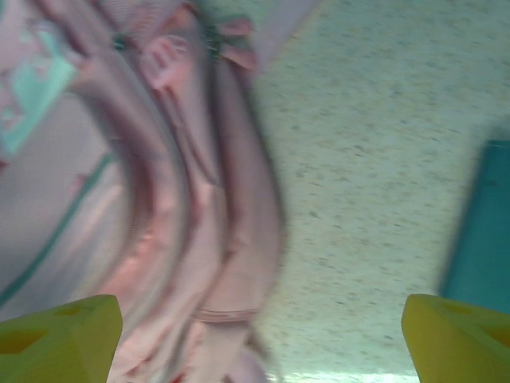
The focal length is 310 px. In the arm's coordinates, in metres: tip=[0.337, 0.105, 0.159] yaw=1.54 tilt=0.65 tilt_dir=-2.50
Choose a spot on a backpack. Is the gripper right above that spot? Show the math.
Backpack: at (140, 197)
Where the gripper would land: (348, 248)
Gap right in the image ≈ -0.113 m
Gap up in the image ≈ 0.038 m
Image right, in the arm's axes = (cos(yaw), sin(yaw)) = (cos(1.54), sin(1.54)) = (0.031, 1.000)
Image up, in the arm's axes = (-sin(yaw), cos(yaw)) = (-1.000, 0.031)
Move = gap right × image right + gap up × image up = -0.113 × (0.031, 1.000) + 0.038 × (-1.000, 0.031) = (-0.042, -0.112) m
Target = tip + move = (0.337, 0.105) + (-0.042, -0.112) = (0.295, -0.007) m
Length of the move = √((-0.042)² + (-0.112)²) = 0.120 m
Lined up (within 0.02 m)? 0.120 ≥ 0.02, so no
